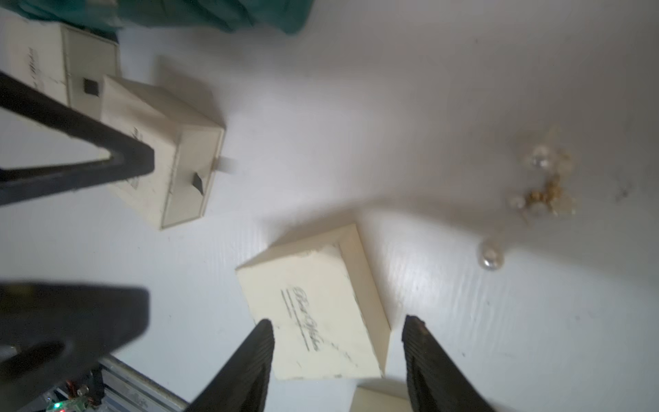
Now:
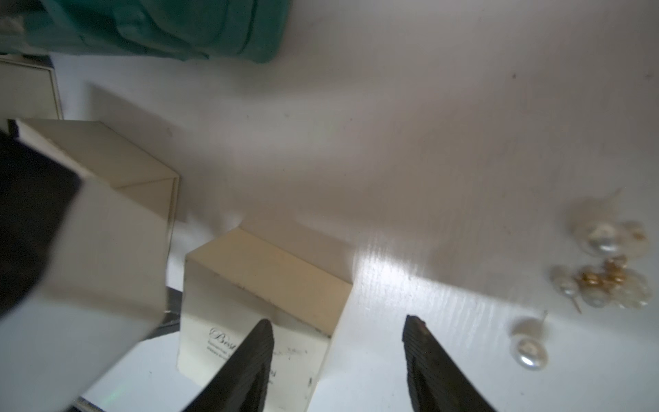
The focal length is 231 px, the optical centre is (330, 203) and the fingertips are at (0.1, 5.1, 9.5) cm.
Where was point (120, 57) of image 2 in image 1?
[181, 29]
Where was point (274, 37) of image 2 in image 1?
[302, 12]
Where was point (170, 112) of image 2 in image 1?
[215, 76]
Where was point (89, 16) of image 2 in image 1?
out of view
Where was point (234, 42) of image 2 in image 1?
[276, 8]
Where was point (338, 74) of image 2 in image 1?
[347, 43]
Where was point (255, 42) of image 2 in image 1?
[290, 11]
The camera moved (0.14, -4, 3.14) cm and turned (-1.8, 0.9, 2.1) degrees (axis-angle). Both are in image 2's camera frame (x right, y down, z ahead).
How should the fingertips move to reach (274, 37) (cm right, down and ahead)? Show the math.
Same point in image 1: (302, 12)
Lens distortion: small, but non-square pixels can throw off triangulation
Depth by eye ≈ 9.7 cm
Right of the camera ≈ -2.4 cm
Down from the camera ≈ -6.5 cm
Offset = (right, down, depth) - fingertips = (-2.4, -6.5, 9.7) - (0.1, 5.1, 9.5) = (-2.5, -11.6, 0.2) cm
Between the fingers? no
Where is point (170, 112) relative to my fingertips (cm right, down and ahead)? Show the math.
Same point in image 1: (215, 76)
Lens distortion: small, but non-square pixels can throw off triangulation
Depth by eye ≈ 13.6 cm
Right of the camera ≈ -9.5 cm
Down from the camera ≈ -5.0 cm
Offset = (right, down, depth) - fingertips = (-9.5, -5.0, 13.6) - (0.1, 5.1, 9.5) = (-9.6, -10.1, 4.1) cm
Between the fingers? no
